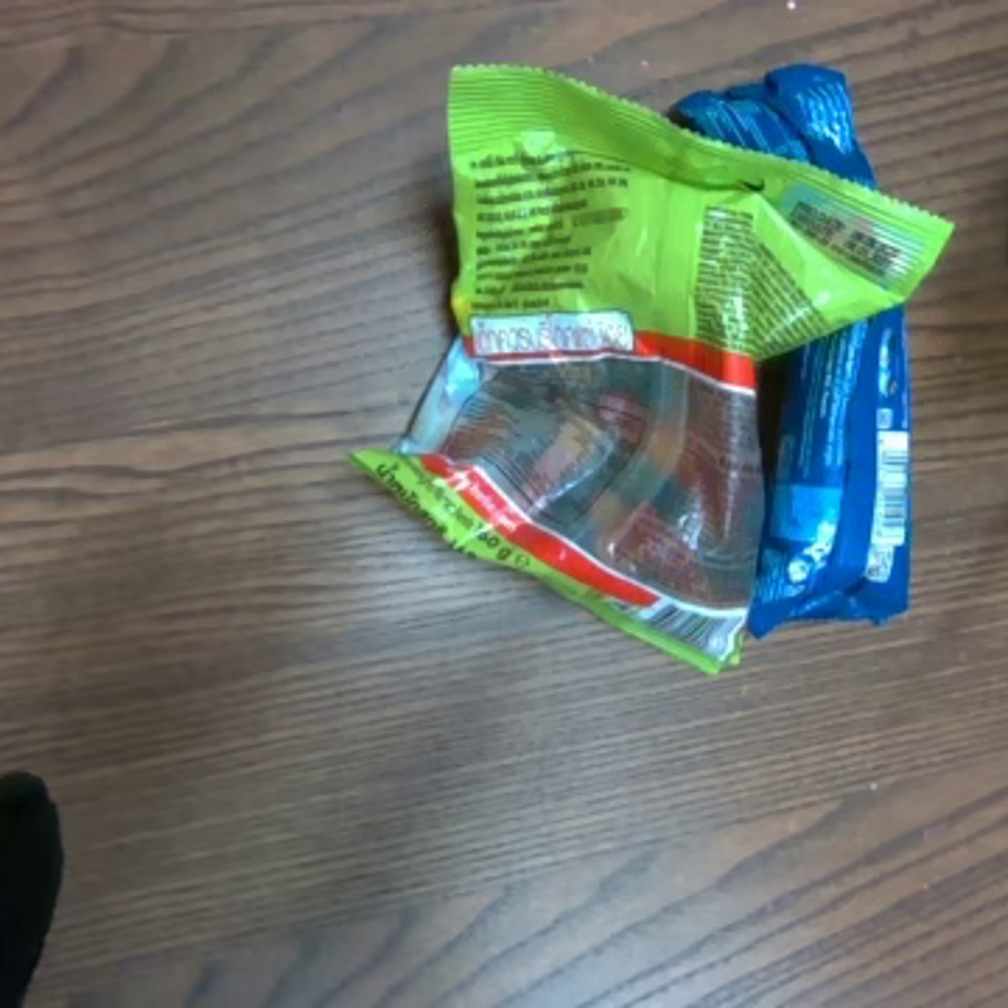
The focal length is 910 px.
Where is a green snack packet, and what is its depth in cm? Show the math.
Pixel: (673, 253)
Opposite edges: (498, 560), (708, 142)
Size in pixels = √((708 - 498)² + (560 - 142)²) = 468 px
Actual size ≈ 12.7 cm
Distance = focal length · actual size / size in pixels = 910 · 12.7 / 468 = 24.7 cm
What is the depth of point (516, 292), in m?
0.27
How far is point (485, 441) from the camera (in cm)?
27.2
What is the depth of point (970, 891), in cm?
32.1
